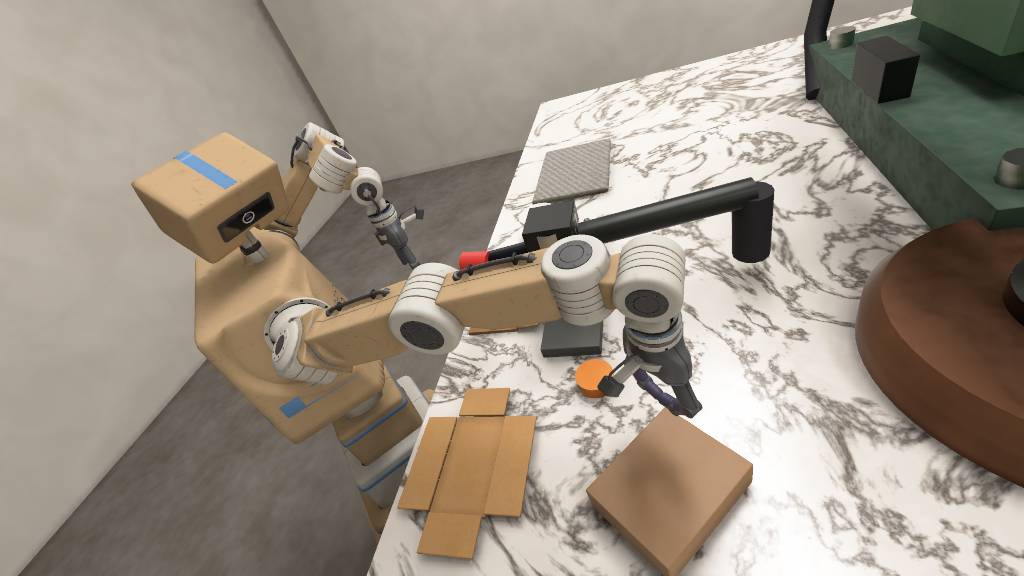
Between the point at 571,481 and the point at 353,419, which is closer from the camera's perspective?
the point at 571,481

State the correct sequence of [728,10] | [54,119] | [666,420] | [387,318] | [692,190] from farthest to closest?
[728,10]
[54,119]
[692,190]
[666,420]
[387,318]

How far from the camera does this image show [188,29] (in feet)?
10.236

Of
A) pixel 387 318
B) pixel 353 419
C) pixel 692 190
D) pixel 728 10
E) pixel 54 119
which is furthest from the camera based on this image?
pixel 728 10

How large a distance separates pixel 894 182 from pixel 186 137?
12.398 feet

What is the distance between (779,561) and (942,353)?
13.59 inches

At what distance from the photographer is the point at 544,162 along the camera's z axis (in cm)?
157.2

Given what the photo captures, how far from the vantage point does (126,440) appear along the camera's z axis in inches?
98.77

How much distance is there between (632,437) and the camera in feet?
2.355

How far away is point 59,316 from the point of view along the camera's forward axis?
2.294 metres

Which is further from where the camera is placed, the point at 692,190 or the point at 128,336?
the point at 128,336

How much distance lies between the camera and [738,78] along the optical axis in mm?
1644

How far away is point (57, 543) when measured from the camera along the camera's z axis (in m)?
2.131

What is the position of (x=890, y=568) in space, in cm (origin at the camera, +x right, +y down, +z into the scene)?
(43.3, 32.1, 50.4)

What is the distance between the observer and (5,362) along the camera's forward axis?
2.092 meters

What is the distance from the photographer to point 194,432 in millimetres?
2442

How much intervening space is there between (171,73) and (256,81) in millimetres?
716

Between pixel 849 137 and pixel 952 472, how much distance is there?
36.42 inches

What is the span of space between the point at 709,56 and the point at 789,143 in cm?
253.4

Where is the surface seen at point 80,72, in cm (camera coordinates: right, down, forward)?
(-244.2, -122.0, 249.5)

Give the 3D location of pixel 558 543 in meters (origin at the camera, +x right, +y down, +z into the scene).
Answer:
(0.067, 0.366, 0.632)

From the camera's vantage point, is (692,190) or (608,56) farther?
(608,56)

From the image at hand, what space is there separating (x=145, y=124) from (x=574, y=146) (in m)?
2.855
